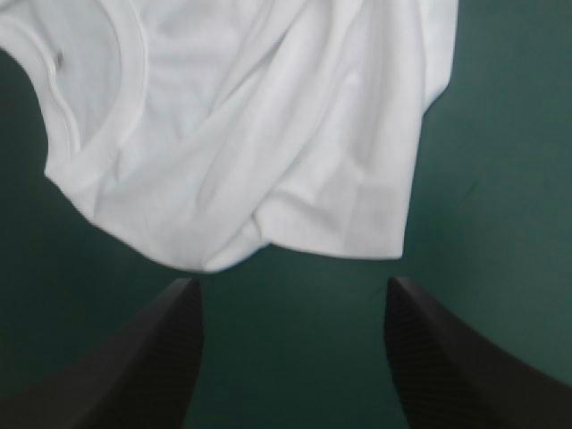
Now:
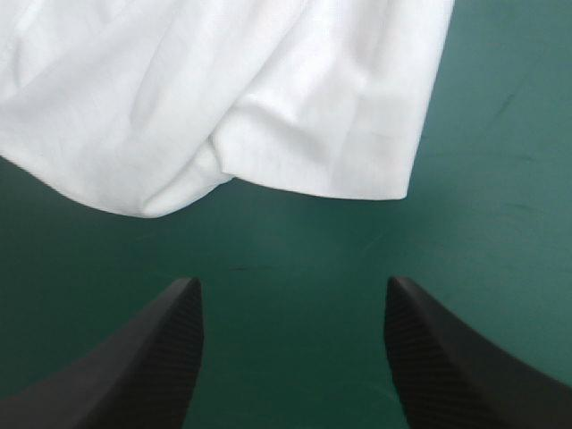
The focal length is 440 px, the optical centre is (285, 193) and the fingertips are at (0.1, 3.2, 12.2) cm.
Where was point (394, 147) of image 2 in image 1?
[388, 220]
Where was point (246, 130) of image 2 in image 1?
[279, 210]
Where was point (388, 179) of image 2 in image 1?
[386, 242]
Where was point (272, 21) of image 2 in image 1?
[295, 137]
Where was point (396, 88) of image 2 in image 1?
[386, 179]
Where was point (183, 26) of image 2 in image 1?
[234, 141]
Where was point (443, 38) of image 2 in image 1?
[416, 147]
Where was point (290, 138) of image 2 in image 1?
[311, 214]
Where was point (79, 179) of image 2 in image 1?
[158, 244]
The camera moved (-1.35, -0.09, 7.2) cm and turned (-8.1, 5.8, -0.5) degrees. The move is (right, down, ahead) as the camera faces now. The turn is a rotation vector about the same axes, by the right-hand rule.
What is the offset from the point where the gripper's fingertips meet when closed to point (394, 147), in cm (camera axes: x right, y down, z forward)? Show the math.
In image 1: (388, 220)
Lens distortion: small
Without the rotation = (388, 220) rotated by (8.1, -5.8, 0.5) degrees = (342, 158)
Shift in x = 342 - 394 = -52 px
Pixels from centre = 342 - 285 = 57 px
Depth = (focal length · move right - pixels from centre · move ahead) / shift = (440 · (-1.35) - 57 · 7.2) / (-52) = (-594 - 410.4) / (-52) = -1004.4 / (-52) = 19.3 cm
Right of the camera = (x - centre x) · depth / focal length = (394 - 285) · 19.3 / 440 = 4.8 cm
Down from the camera = (y - centre y) · depth / focal length = (147 - 193) · 19.3 / 440 = -2.0 cm
From the fingertips = (right, down, depth) - fingertips = (4.8, -2.0, 19.3) - (0.1, 3.2, 12.2) = (4.7, -5.2, 7.1) cm
Is that point where the fingertips would close? no
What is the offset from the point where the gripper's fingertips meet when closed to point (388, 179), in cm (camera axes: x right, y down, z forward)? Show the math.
In image 1: (386, 242)
Lens distortion: small
Without the rotation = (386, 242) rotated by (8.1, -5.8, 0.5) degrees = (339, 180)
Shift in x = 339 - 388 = -49 px
Pixels from centre = 339 - 285 = 54 px
Depth = (focal length · move right - pixels from centre · move ahead) / shift = (440 · (-1.35) - 54 · 7.2) / (-49) = (-594 - 388.8) / (-49) = -982.8 / (-49) = 20.1 cm
Right of the camera = (x - centre x) · depth / focal length = (388 - 285) · 20.1 / 440 = 4.7 cm
Down from the camera = (y - centre y) · depth / focal length = (179 - 193) · 20.1 / 440 = -0.6 cm
From the fingertips = (right, down, depth) - fingertips = (4.7, -0.6, 20.1) - (0.1, 3.2, 12.2) = (4.6, -3.8, 7.9) cm
Is that point where the fingertips would close? no
